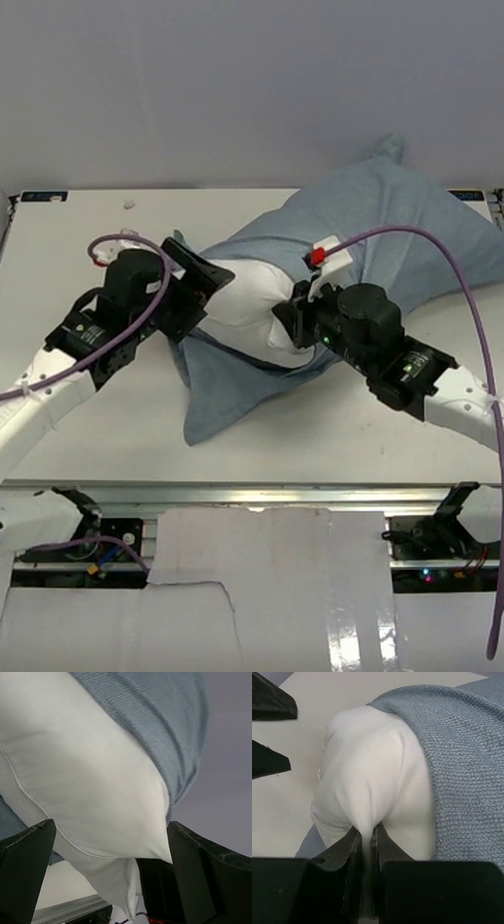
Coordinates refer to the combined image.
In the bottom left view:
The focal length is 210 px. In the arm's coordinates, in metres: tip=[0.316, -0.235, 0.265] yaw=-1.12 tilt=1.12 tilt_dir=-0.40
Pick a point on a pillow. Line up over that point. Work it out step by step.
Pillow: pixel (84, 772)
Going straight down, the gripper lands at: (38, 801)
Offset right in the image ≈ 0.022 m
Offset up in the image ≈ 0.028 m
Image right, in the arm's axes = (cos(yaw), sin(yaw)) = (cos(-1.12), sin(-1.12)) = (0.436, -0.900)
Image up, in the arm's axes = (-sin(yaw), cos(yaw)) = (0.900, 0.436)
Move = offset right · image right + offset up · image up = 0.022 · (0.436, -0.900) + 0.028 · (0.900, 0.436) = (0.035, -0.008) m
New position = tip + move = (0.316, -0.235) + (0.035, -0.008) = (0.351, -0.243) m
Distance to move = √(0.035² + (-0.008)²) = 0.036 m
Lined up already (within 0.02 m)? 0.036 ≥ 0.02, so no
